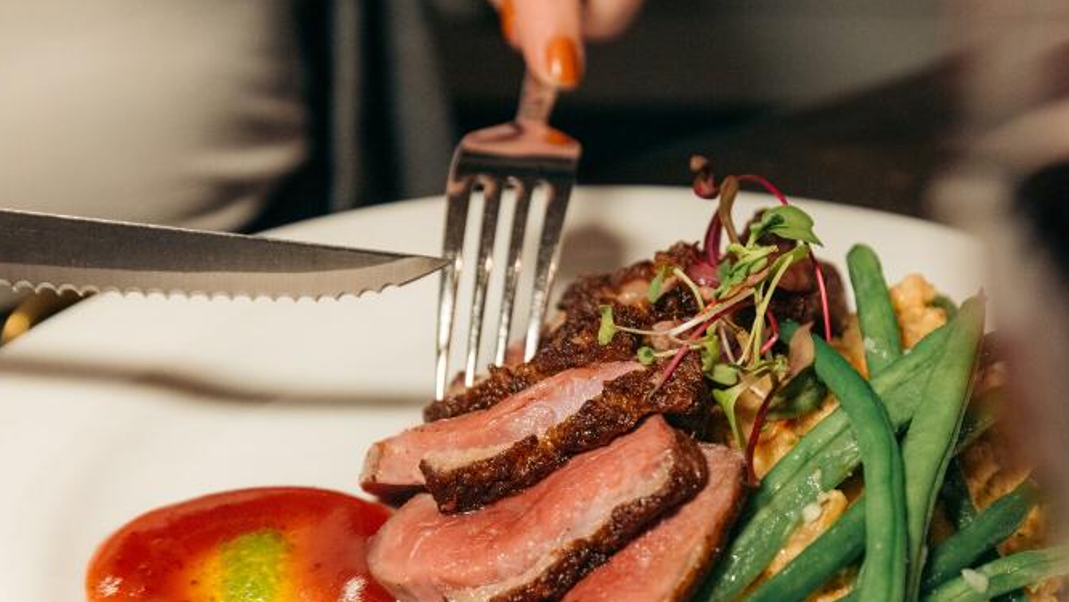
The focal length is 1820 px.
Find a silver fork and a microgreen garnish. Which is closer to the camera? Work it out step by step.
Silver fork: pixel (496, 175), depth: about 40.3 cm
Microgreen garnish: pixel (735, 310), depth: about 36.3 cm
Depths: 36.3 < 40.3
Answer: microgreen garnish
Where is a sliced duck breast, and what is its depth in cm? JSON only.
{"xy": [525, 434], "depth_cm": 35.5}
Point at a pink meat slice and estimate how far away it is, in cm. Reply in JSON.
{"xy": [535, 533], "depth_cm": 34.2}
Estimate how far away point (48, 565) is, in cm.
33.8
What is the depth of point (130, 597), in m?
0.341
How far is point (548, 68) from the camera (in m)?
0.406
